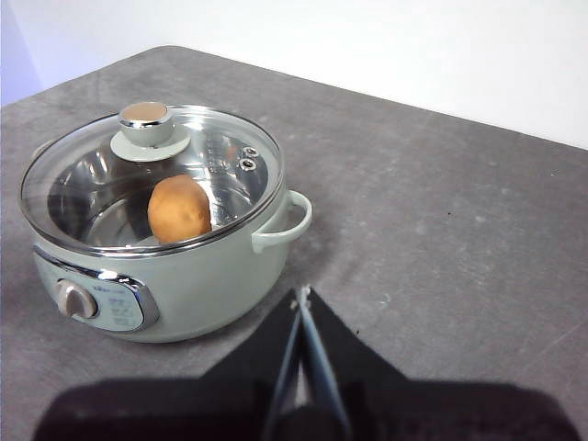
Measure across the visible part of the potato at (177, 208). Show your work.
Actual size ≈ 6.1 cm
Opposite edges: (148, 215), (208, 201)
Size in pixels = √((208 - 148)² + (215 - 201)²) = 62 px
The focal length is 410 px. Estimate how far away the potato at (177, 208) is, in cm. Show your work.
Depth = focal length · actual size / size in pixels = 410 · 6.1 / 62 = 40.3 cm
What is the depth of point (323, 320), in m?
0.106
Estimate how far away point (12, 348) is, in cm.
40.0
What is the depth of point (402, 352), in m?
0.409
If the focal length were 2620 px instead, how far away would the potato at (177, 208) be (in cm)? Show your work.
Depth = focal length · actual size / size in pixels = 2620 · 6.1 / 62 = 257.8 cm
